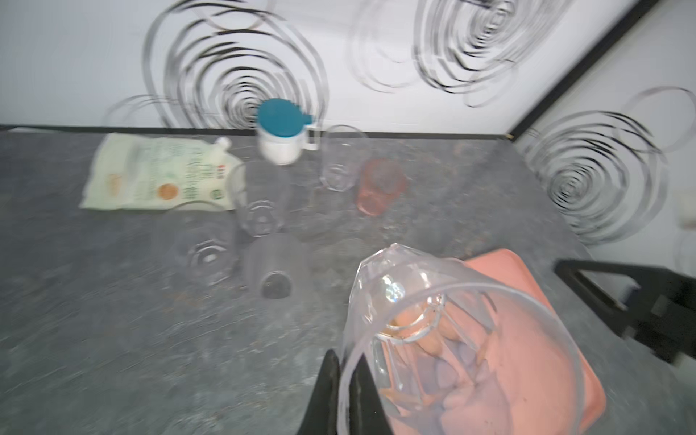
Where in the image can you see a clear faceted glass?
(451, 339)

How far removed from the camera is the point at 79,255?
32.0cm

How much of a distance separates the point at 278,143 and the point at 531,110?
0.734m

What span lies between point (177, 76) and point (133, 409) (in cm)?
45.7

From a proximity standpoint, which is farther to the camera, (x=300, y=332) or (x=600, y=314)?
(x=300, y=332)

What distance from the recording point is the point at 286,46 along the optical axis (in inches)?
16.81

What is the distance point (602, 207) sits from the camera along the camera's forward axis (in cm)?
59.8

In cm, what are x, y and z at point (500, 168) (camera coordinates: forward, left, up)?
(65.2, -41.4, 13.4)

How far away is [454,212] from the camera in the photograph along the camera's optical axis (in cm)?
53.0

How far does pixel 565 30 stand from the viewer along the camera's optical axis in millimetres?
524

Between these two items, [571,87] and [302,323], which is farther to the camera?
[571,87]

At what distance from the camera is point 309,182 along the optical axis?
0.470 metres

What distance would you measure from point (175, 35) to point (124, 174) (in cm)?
21.5

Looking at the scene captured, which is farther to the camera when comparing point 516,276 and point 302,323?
point 516,276

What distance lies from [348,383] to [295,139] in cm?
40.3

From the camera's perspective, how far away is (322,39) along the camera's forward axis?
16.95 inches

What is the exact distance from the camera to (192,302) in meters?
0.328

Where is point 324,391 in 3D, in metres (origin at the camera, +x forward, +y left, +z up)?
(0.070, 0.006, -0.046)
